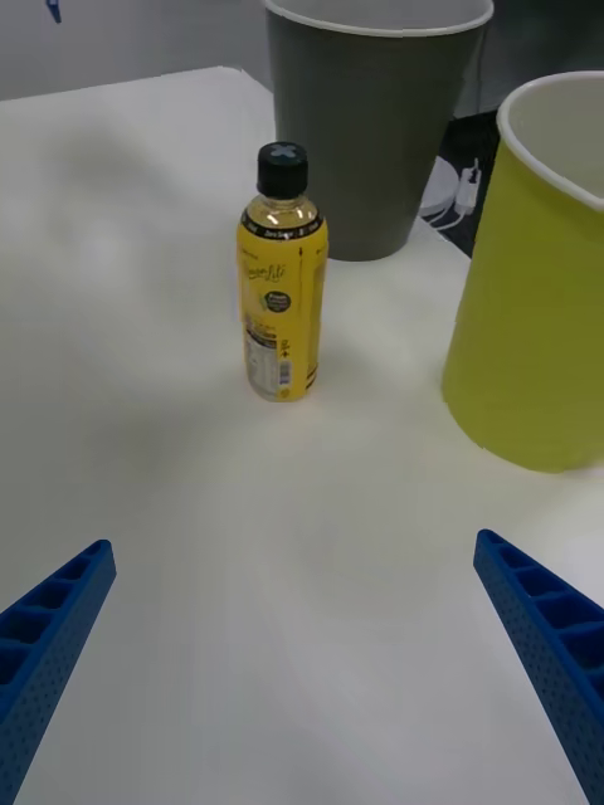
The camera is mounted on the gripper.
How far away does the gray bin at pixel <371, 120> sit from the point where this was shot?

About 43.3 centimetres

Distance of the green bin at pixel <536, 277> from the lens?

About 28.9 centimetres

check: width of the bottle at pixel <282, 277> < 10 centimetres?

Yes

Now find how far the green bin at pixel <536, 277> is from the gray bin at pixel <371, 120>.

About 24.0 centimetres

